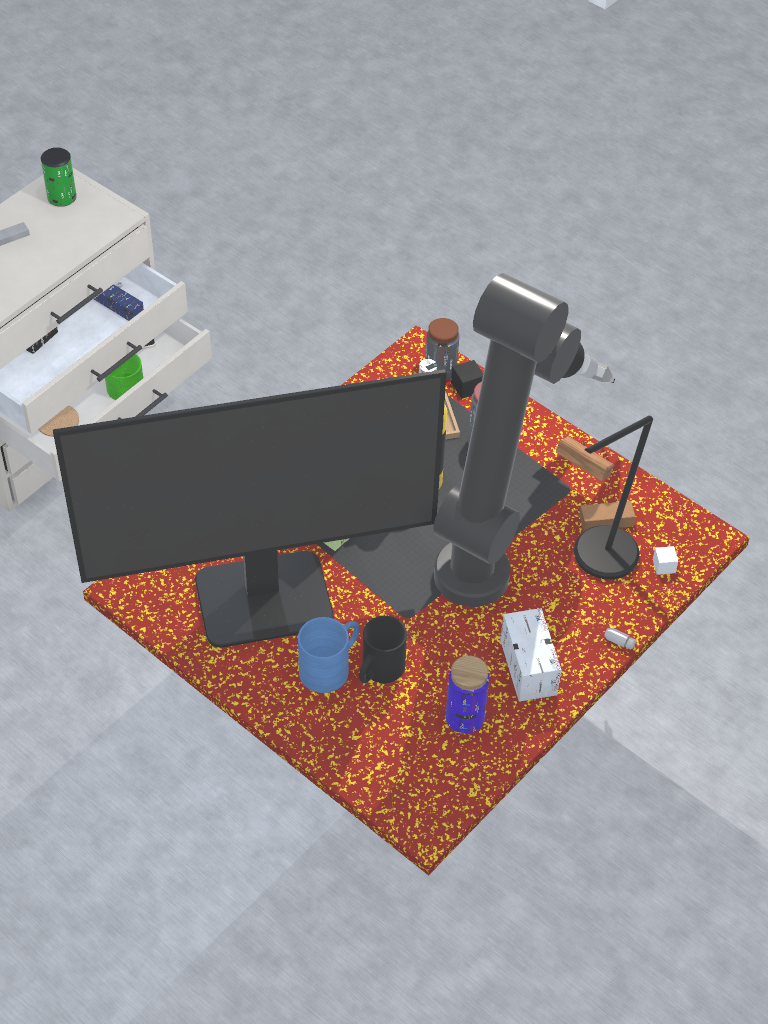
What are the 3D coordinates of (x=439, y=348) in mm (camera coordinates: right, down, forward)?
(104, -306, 3300)

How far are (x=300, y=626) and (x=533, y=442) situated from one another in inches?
23.74

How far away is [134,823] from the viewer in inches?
142.82

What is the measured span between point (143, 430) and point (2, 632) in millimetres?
1428

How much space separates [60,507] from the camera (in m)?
4.15

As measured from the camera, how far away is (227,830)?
11.882 ft

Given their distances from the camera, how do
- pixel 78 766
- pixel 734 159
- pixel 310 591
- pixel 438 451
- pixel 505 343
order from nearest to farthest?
1. pixel 505 343
2. pixel 438 451
3. pixel 310 591
4. pixel 78 766
5. pixel 734 159

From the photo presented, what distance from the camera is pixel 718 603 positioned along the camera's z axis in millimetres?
4011

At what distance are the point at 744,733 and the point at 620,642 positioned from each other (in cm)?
93.1

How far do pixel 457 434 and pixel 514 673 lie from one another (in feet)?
1.81

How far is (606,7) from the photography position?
17.806ft

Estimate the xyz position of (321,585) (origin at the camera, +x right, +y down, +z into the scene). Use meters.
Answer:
(-0.108, 0.127, 3.051)

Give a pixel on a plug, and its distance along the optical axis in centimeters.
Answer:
(619, 638), 298.1 centimeters

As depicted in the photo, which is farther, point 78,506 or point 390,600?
point 390,600

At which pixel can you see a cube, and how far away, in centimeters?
(466,378), 331.8 centimeters

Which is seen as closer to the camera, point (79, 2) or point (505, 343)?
point (505, 343)

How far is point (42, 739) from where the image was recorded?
3750mm

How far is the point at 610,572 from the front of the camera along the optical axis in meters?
3.07

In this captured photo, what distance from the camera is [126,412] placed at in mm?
3967
